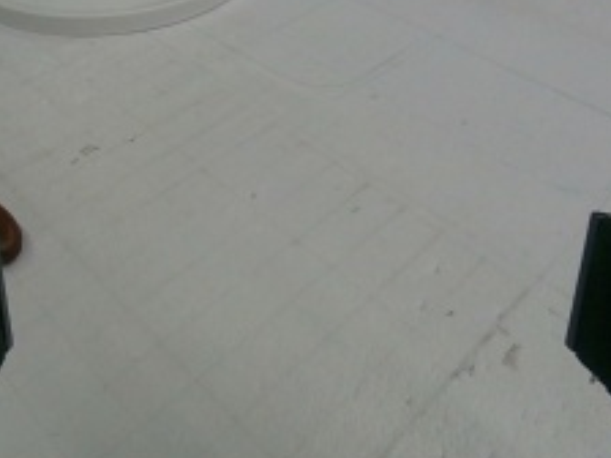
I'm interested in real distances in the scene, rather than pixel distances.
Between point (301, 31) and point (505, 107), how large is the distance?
0.123 m

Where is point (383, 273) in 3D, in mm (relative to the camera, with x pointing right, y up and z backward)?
(29, -18, -239)

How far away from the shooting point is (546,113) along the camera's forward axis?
31.7 cm

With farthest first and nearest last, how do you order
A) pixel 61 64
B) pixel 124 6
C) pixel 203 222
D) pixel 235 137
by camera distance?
pixel 124 6, pixel 61 64, pixel 235 137, pixel 203 222

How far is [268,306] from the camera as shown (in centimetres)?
22.2

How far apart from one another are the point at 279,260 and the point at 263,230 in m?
0.017

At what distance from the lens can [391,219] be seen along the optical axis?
258 millimetres

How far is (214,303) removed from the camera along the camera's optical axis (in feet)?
0.722

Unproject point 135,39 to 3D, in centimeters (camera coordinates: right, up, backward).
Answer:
(-10.0, 11.2, -33.5)

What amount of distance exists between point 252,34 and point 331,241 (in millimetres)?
163

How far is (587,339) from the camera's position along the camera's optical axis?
0.097 meters

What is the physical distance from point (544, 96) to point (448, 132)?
0.064m

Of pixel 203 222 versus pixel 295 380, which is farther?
pixel 203 222

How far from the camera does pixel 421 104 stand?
0.313m

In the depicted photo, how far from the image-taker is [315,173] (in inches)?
10.73

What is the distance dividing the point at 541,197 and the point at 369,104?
0.304 ft

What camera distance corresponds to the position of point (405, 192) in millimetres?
270

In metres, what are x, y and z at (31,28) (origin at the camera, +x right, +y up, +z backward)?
(-0.163, 0.120, -0.330)

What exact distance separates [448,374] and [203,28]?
0.244m

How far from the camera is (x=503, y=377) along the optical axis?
0.215 meters

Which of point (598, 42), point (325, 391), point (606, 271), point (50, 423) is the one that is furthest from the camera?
point (598, 42)

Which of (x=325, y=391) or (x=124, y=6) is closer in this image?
(x=325, y=391)

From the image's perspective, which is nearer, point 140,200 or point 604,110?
point 140,200
